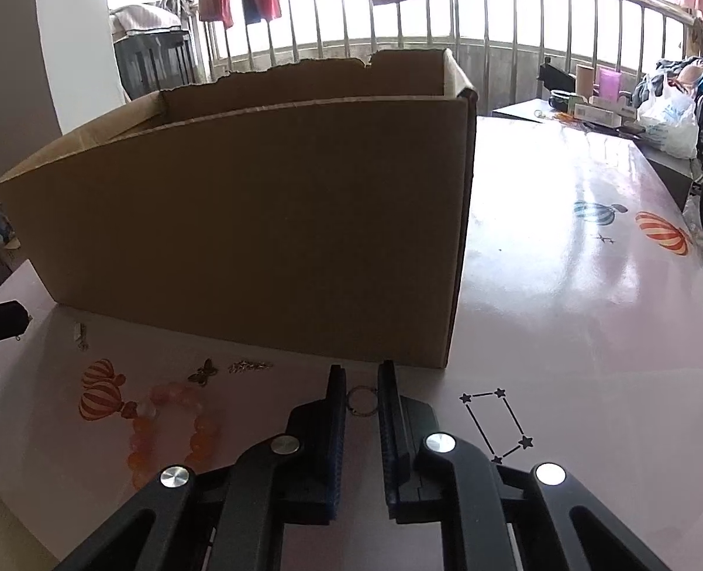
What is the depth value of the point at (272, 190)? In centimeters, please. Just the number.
10.9
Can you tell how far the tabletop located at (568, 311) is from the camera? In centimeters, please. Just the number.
16.9
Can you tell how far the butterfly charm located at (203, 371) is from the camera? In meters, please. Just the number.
0.166
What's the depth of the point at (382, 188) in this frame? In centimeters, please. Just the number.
10.1
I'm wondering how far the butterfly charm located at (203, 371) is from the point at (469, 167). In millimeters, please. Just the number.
150
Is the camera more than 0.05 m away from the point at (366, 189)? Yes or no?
yes
